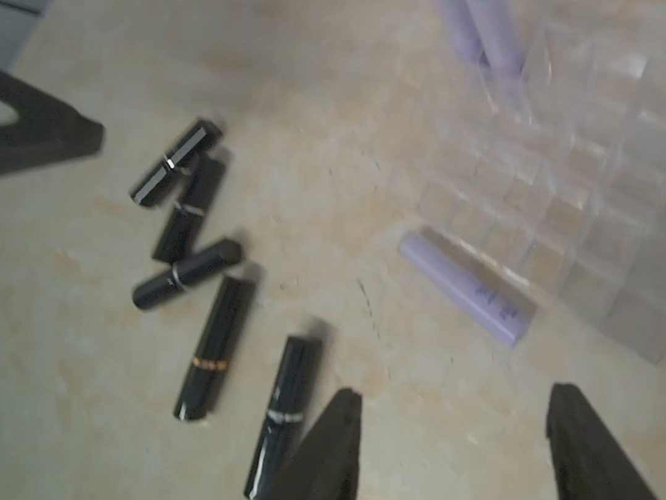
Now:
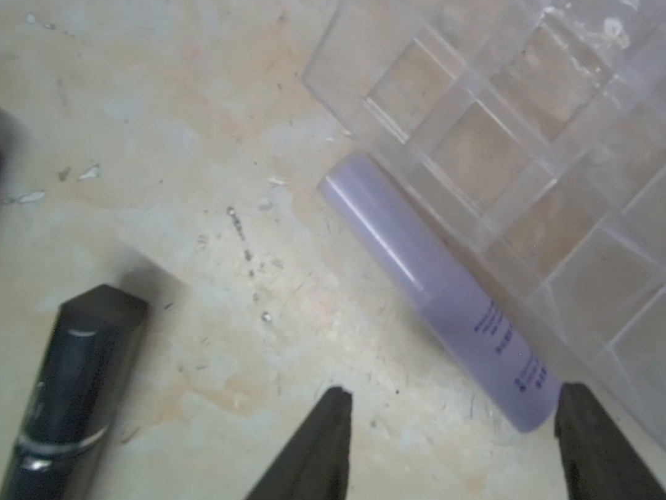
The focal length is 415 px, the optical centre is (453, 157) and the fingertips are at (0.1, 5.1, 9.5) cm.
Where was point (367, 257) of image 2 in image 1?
[425, 287]
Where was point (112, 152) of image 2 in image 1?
[304, 269]
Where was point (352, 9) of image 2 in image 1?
[403, 175]
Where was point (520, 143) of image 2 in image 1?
[486, 209]
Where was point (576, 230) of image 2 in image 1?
[520, 241]
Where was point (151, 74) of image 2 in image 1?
[320, 228]
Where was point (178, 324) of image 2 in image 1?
[335, 352]
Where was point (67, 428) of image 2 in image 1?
[291, 403]
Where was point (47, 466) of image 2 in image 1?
[286, 429]
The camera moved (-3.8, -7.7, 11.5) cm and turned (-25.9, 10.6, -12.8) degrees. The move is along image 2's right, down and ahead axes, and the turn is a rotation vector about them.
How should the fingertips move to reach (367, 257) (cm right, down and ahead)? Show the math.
Match in image 1: (425, 287)
Lens distortion: small
Without the rotation = (425, 287) rotated by (25.9, -10.6, 12.8) degrees = (340, 79)
Parallax in y = 79 − 257 = -178 px
Pixels from centre = 79 − 157 = -78 px
Depth = (focal length × move down − pixels from centre × move ahead) ÷ parallax = (415 × (-7.7) − (-78) × 11.5) ÷ (-178) = (-3195.5 − (-897)) ÷ (-178) = -2298.5 ÷ (-178) = 12.9 cm
Right of the camera ≈ -2.7 cm
Down from the camera ≈ 2.9 cm
From the fingertips = (right, down, depth) − fingertips = (-2.7, 2.9, 12.9) − (0.1, 5.1, 9.5) = (-2.8, -2.2, 3.4) cm
Between the fingers? no
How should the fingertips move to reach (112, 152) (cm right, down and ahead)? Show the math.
Match in image 1: (304, 269)
Lens distortion: small, but non-square pixels can throw off triangulation
Depth ≈ 12.7 cm
Right of the camera = (x − centre x) × depth ÷ focal length = (112 − 453) × 12.7 ÷ 415 = -10.4 cm
Down from the camera = (y − centre y) × depth ÷ focal length = (152 − 157) × 12.7 ÷ 415 = -0.2 cm
From the fingertips = (right, down, depth) − fingertips = (-10.4, -0.2, 12.7) − (0.1, 5.1, 9.5) = (-10.5, -5.3, 3.2) cm
Between the fingers? no
